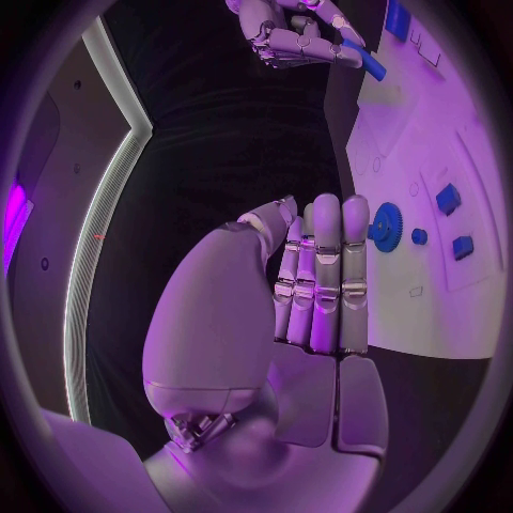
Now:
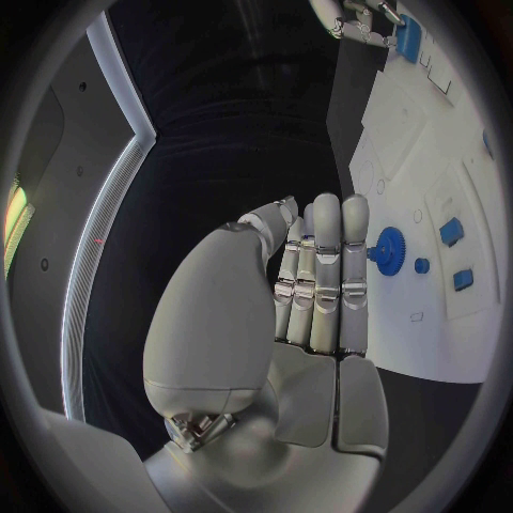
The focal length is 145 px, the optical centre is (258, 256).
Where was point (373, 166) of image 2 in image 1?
[369, 145]
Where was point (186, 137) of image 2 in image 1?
[182, 128]
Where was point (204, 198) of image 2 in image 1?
[202, 187]
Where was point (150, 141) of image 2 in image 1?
[146, 134]
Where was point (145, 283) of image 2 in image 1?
[145, 275]
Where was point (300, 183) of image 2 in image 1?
[298, 169]
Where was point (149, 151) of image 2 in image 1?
[145, 144]
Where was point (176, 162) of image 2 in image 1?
[173, 154]
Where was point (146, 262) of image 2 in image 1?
[146, 254]
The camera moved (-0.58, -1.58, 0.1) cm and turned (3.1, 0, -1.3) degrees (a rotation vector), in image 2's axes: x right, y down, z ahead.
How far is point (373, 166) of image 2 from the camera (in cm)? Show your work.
In image 1: (369, 145)
Lens distortion: too large to triangulate
Depth ~ 20.7 cm
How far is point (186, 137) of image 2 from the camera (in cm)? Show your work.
In image 1: (182, 128)
Lens distortion: too large to triangulate
Depth ~ 104.8 cm
